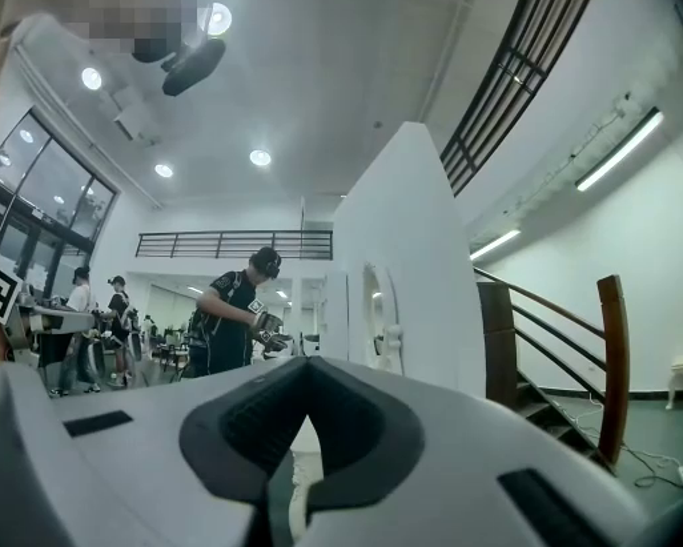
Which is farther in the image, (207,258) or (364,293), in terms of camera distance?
(207,258)

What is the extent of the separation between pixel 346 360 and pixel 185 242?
5925mm

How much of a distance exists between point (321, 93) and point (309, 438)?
572.1cm

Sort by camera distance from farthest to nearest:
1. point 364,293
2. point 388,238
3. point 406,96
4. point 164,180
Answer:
point 164,180
point 406,96
point 364,293
point 388,238

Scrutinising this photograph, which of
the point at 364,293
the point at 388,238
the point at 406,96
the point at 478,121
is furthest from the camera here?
the point at 406,96

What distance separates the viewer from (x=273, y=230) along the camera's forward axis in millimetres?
5379

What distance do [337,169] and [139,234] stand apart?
7.440m

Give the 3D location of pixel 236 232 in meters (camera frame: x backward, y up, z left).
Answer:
(-5.247, 1.185, 3.039)

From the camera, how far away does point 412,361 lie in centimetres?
82.1

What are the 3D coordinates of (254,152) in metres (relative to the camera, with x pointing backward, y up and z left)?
(-4.171, 3.020, 2.086)

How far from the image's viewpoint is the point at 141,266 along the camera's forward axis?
15.480 feet

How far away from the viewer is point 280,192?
20.819 ft

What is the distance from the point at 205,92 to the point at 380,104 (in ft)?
14.143

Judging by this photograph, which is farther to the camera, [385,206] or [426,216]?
[385,206]

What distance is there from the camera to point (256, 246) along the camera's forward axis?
5.246 meters

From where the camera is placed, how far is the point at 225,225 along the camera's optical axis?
5452 millimetres

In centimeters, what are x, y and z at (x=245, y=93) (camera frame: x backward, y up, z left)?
(-332.5, 423.7, 211.9)

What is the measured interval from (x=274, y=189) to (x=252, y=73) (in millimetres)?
3682

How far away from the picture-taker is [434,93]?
3.718m

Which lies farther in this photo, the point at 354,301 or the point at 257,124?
the point at 257,124

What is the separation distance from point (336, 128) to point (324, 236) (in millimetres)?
3002

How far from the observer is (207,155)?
14.966 feet

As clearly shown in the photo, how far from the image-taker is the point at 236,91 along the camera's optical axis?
3.203m
